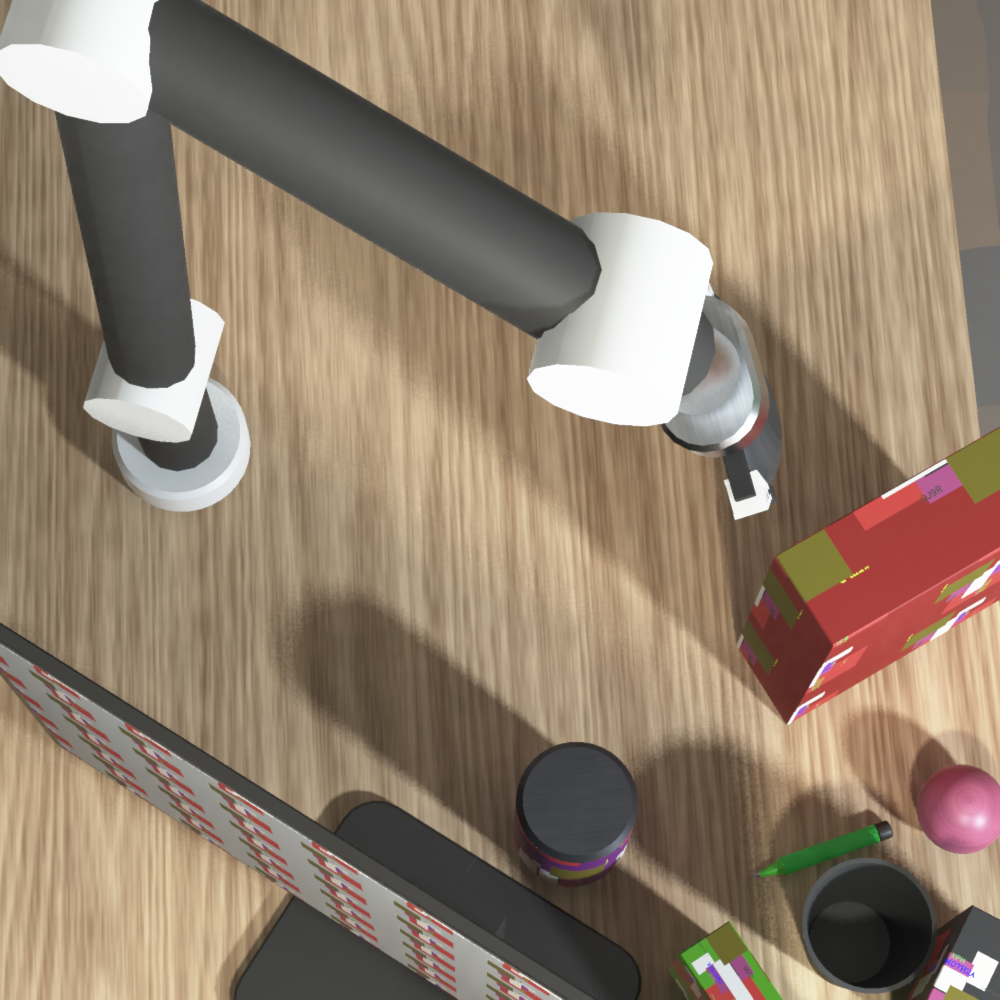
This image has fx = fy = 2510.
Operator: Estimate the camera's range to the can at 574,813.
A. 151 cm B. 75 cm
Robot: A
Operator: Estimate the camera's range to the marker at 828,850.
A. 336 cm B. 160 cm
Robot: B
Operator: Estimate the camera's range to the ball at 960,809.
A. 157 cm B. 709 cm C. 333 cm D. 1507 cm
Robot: A
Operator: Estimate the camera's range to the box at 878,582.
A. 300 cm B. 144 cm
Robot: B
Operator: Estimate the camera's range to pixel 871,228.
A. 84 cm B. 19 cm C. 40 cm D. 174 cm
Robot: D
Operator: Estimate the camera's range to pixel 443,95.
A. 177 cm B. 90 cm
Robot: A
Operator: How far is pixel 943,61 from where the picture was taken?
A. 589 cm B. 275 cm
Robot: B
